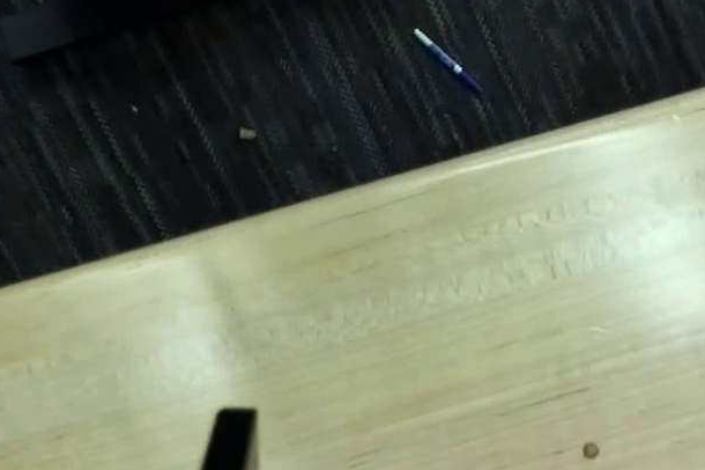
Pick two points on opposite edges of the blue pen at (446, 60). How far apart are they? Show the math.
True span ~ 13.8 cm
Edge pixels: (414, 30), (482, 94)
Span in pixels = sqrt((482 - 414)**2 + (94 - 30)**2) = 93 px
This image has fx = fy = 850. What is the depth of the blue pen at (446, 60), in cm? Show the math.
Distance from the camera = focal length * true span / span in pixels = 850 * 13.8 / 93 = 126.1 cm
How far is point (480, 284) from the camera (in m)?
0.311
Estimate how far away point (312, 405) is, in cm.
31.2
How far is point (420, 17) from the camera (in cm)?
125.0
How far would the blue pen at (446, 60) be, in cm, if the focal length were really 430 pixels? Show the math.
Distance from the camera = focal length * true span / span in pixels = 430 * 13.8 / 93 = 63.8 cm
